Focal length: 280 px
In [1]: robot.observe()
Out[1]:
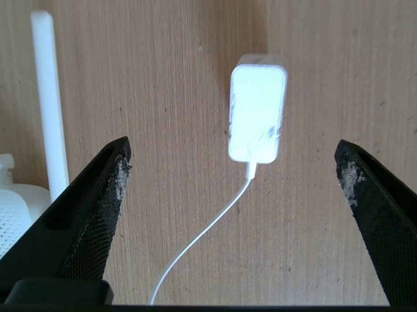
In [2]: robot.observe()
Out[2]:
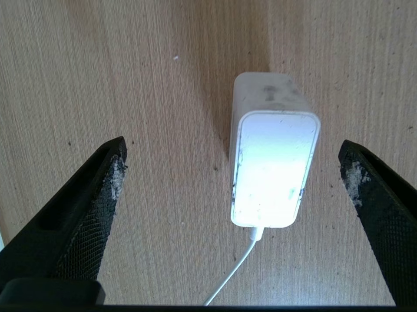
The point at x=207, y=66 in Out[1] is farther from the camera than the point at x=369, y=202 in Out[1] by 12.9cm.
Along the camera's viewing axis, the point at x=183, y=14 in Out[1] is 22.7cm out.
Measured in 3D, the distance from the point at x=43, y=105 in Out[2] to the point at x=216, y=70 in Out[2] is 10.7cm.
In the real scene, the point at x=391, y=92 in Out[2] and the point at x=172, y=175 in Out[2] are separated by 13.4cm, point to point.
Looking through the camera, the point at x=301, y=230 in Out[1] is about 22.6cm away.
